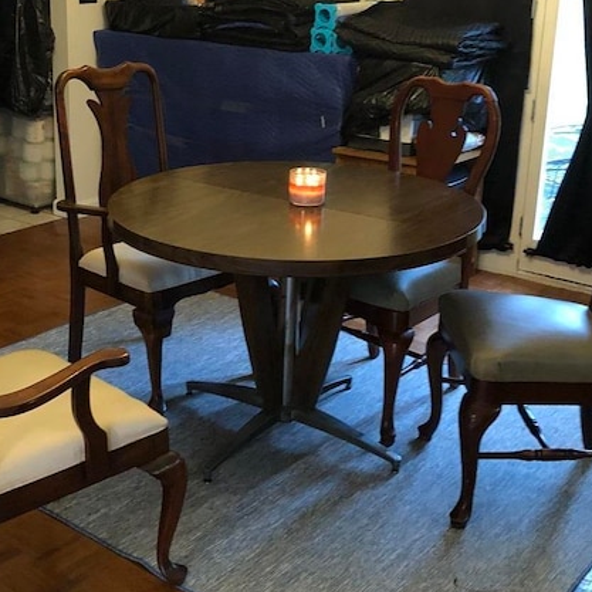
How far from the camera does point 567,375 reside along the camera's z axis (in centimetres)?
222

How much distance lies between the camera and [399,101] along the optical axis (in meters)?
3.03

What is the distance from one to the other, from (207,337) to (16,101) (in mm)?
1998

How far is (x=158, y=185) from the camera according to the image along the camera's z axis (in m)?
2.61

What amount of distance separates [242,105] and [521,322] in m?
2.16

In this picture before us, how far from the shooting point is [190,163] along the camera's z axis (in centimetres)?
441

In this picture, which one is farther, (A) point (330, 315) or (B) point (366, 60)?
(B) point (366, 60)

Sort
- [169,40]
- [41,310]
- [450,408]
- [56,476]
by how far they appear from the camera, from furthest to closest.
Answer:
[169,40], [41,310], [450,408], [56,476]

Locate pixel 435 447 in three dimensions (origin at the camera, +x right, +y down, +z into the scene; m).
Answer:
(0.39, 0.43, 2.70)

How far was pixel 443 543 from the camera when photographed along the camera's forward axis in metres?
2.28

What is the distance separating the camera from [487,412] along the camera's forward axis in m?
2.24

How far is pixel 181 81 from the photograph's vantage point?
4.30m

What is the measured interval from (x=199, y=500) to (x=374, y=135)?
1905mm

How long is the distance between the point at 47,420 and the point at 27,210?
10.7ft

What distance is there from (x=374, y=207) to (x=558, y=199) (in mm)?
1670

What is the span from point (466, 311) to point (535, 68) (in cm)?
178

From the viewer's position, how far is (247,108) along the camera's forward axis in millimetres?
4096

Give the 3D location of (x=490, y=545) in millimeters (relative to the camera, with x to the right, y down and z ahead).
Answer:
(461, 592, 2279)

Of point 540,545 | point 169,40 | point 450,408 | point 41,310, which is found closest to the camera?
point 540,545

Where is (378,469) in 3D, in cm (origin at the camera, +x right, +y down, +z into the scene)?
(22, 47, 258)

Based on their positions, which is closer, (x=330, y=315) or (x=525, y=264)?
(x=330, y=315)

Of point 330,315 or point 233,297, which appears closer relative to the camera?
point 330,315

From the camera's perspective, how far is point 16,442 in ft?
5.71
